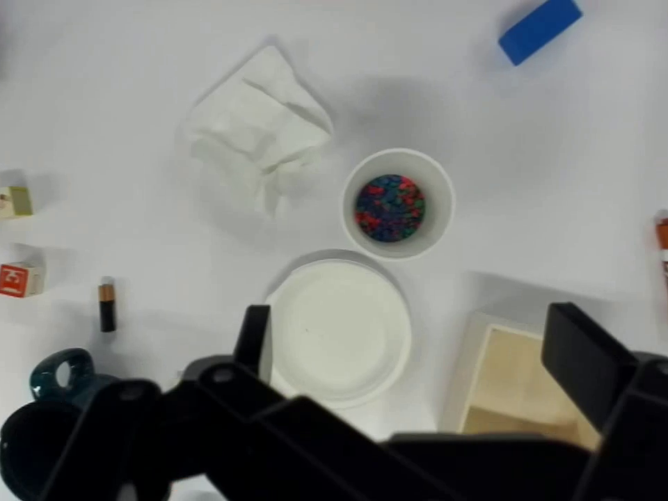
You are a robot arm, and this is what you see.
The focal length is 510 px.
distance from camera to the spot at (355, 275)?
Approximately 20.0 inches.

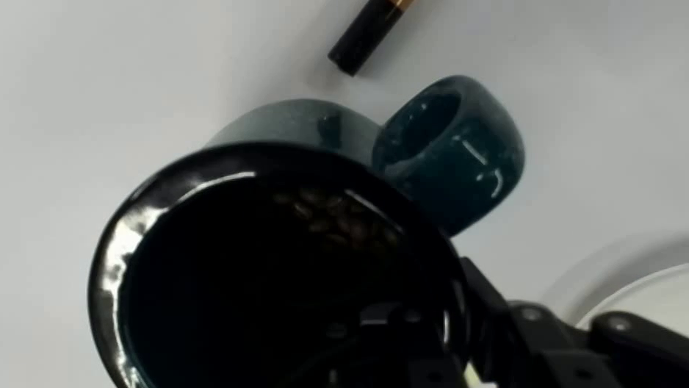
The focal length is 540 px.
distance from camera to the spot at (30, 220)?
Approximately 10.3 inches.

